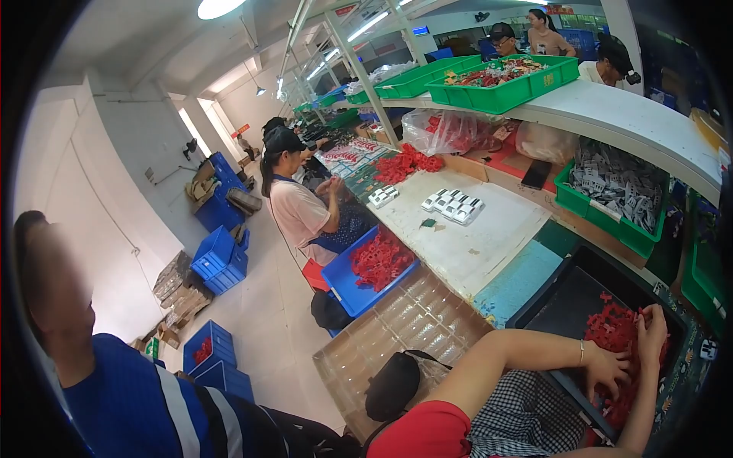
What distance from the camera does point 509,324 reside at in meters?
0.41

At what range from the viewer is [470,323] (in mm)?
751

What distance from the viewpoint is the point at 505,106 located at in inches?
19.65

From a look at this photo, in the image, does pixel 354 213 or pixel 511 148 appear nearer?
pixel 511 148

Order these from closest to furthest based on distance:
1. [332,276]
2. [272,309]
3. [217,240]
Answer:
[332,276] < [272,309] < [217,240]

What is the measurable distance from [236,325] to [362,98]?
7.315 feet

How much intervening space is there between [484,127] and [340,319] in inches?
40.97

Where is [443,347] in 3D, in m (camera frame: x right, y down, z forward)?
(0.230, 0.423, 0.713)

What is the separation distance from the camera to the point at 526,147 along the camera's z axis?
0.71m

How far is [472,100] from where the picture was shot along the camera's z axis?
0.56 metres

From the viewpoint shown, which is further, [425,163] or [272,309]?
[272,309]

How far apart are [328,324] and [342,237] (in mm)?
463

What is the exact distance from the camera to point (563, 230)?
564 millimetres

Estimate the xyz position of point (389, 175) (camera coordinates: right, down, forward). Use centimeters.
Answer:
(6.9, -25.6, 120.8)

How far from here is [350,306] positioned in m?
0.99

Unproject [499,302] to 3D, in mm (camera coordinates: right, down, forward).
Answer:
(319, 202, 533)

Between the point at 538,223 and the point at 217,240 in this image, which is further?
the point at 217,240

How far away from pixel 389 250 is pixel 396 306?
301 mm

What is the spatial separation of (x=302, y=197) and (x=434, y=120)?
71.7cm

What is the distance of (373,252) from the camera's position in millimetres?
1151

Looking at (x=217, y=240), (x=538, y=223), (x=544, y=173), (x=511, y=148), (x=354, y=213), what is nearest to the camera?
(x=538, y=223)

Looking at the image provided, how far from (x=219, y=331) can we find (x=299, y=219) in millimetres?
1627

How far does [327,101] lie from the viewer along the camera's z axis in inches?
82.33
